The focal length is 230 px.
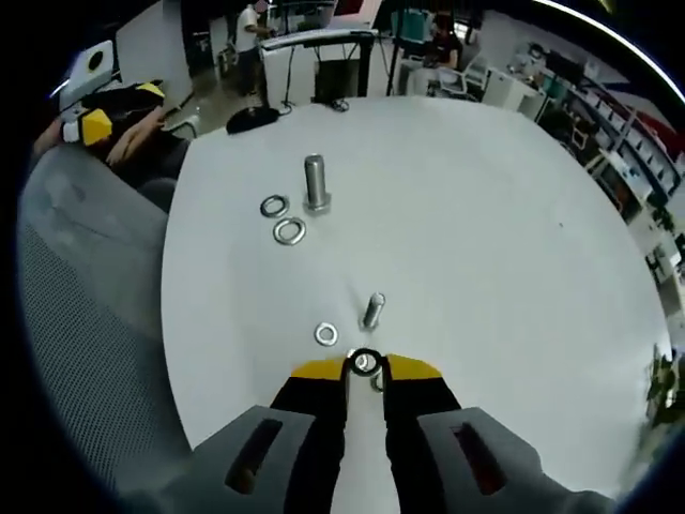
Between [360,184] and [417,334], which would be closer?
[417,334]

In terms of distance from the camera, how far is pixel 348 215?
252mm

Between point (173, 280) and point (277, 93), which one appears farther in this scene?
point (277, 93)

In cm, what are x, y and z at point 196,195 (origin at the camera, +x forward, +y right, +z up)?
(26.3, -23.9, 8.9)

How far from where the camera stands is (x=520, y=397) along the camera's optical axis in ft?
0.495

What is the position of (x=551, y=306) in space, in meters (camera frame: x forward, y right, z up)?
(0.205, 0.244, -0.064)

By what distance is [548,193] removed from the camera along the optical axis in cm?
33.5

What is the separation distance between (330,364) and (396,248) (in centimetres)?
15.8

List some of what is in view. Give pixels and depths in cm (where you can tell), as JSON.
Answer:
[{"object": "dark-rimmed washer", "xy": [365, 362]}, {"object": "large stud", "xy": [315, 184], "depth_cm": 21.7}, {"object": "white table", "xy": [482, 214], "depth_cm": 27.2}, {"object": "small stud", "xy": [373, 311], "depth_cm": 15.4}]

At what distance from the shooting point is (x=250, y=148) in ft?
1.062

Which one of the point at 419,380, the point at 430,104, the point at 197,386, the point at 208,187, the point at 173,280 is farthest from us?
the point at 430,104

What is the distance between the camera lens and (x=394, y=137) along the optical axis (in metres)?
0.356

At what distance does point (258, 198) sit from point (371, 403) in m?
0.257

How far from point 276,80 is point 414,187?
202.0cm

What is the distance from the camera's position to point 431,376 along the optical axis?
8.2 cm

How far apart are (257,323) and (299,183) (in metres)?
0.181

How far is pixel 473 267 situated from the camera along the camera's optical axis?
0.746 feet

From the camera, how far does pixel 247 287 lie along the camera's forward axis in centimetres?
19.9
